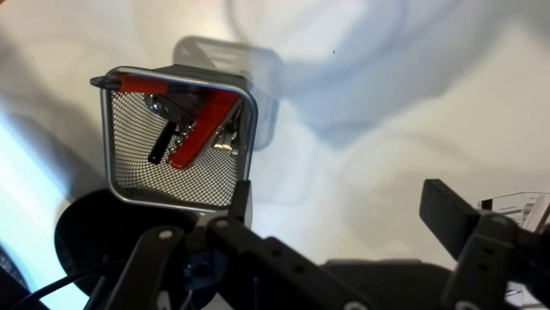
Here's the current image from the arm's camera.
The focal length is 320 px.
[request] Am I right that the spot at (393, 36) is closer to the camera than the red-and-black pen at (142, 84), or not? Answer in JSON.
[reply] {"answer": false}
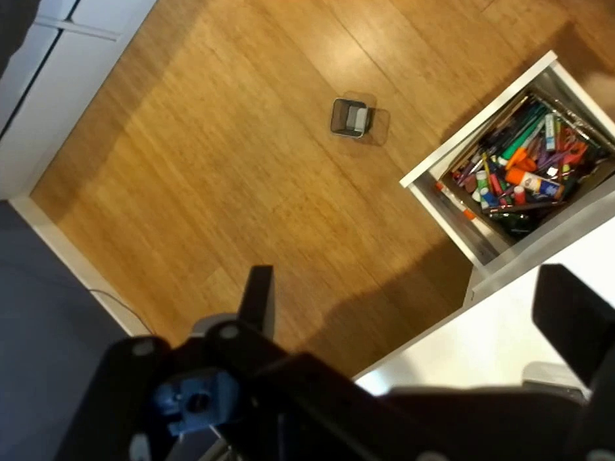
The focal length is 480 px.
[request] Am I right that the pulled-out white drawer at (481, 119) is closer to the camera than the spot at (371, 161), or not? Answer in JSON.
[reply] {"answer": true}
